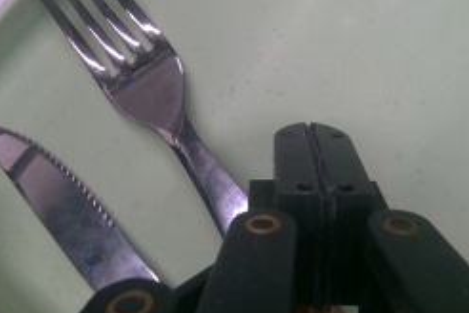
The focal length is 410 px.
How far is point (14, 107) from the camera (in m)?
0.12
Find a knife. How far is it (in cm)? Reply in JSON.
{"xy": [69, 210], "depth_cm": 11.6}
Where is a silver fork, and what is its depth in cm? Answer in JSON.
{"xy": [142, 84], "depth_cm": 12.1}
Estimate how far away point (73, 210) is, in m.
0.12
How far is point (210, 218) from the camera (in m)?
0.11
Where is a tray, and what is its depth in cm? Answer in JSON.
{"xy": [450, 33], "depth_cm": 11.8}
